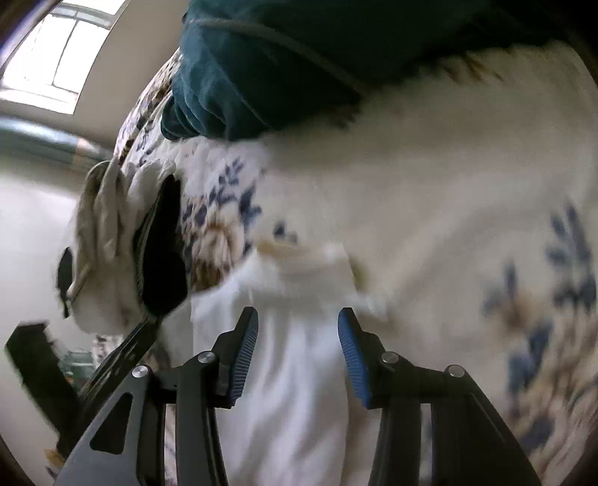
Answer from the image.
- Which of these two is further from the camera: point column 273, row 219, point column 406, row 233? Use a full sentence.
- Comparing point column 273, row 219 with point column 406, row 233, the object at greater depth is point column 273, row 219.
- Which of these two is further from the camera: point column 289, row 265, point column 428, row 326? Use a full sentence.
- Comparing point column 289, row 265 with point column 428, row 326, the object at greater depth is point column 289, row 265.
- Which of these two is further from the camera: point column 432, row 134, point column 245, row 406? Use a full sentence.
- Comparing point column 432, row 134 with point column 245, row 406, the object at greater depth is point column 245, row 406.
